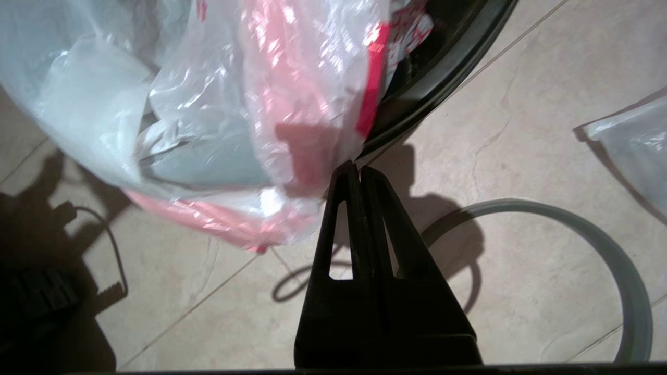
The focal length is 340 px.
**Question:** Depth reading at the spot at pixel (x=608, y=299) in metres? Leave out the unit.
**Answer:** 0.353

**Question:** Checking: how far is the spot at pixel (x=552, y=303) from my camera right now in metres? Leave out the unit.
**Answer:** 0.361

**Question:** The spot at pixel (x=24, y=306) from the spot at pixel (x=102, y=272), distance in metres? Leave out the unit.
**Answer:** 0.092

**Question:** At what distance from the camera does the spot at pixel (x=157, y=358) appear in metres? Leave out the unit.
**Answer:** 0.434

